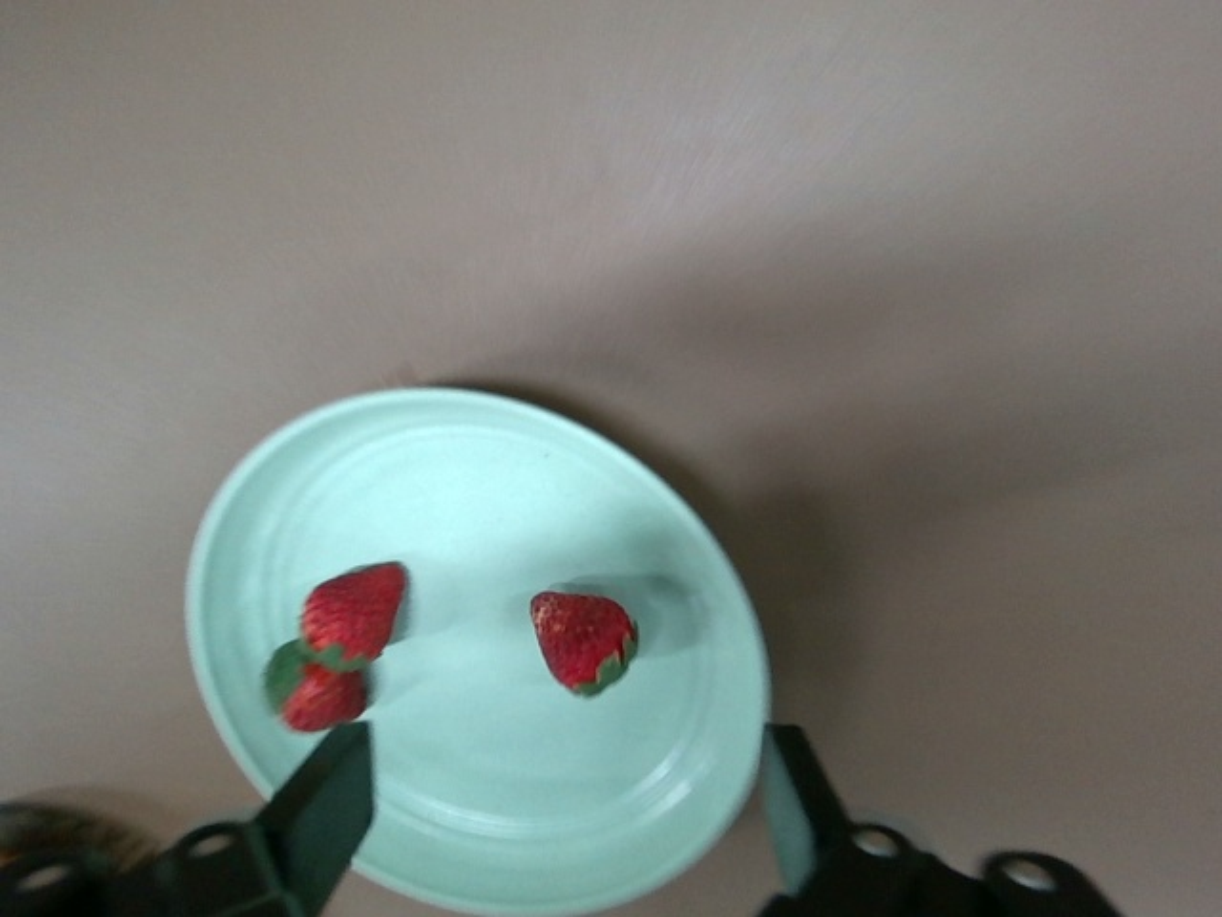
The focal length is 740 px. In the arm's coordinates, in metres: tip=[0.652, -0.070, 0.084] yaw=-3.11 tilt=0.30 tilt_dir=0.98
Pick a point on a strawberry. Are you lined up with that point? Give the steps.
Strawberry: pixel (587, 635)
Going straight down, the gripper lands at: (630, 575)
Offset right in the picture ≈ -0.009 m
Offset up in the picture ≈ -0.010 m
Picture right, in the arm's axes = (cos(yaw), sin(yaw)) = (cos(-3.11), sin(-3.11)) = (-1.000, -0.032)
Picture up, in the arm's axes = (-sin(yaw), cos(yaw)) = (0.032, -1.000)
Move = offset right × picture right + offset up × picture up = -0.009 × (-1.000, -0.032) + (-0.010) × (0.032, -1.000) = (0.009, 0.010) m
Goal = tip + move = (0.652, -0.070) + (0.009, 0.010) = (0.661, -0.060) m
Length of the move = √(0.009² + 0.010²) = 0.013 m
Lined up (within 0.02 m)? 0.013 < 0.02, so yes
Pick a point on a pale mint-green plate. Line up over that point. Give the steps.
Pale mint-green plate: pixel (531, 797)
Going straight down, the gripper lands at: (630, 575)
Offset right in the picture ≈ -0.038 m
Offset up in the picture ≈ -0.094 m
Picture right, in the arm's axes = (cos(yaw), sin(yaw)) = (cos(-3.11), sin(-3.11)) = (-1.000, -0.032)
Picture up, in the arm's axes = (-sin(yaw), cos(yaw)) = (0.032, -1.000)
Move = offset right × picture right + offset up × picture up = -0.038 × (-1.000, -0.032) + (-0.094) × (0.032, -1.000) = (0.035, 0.095) m
Goal = tip + move = (0.652, -0.070) + (0.035, 0.095) = (0.687, 0.025) m
Length of the move = √(0.035² + 0.095²) = 0.101 m
Lined up already (within 0.02 m)? 0.101 ≥ 0.02, so no
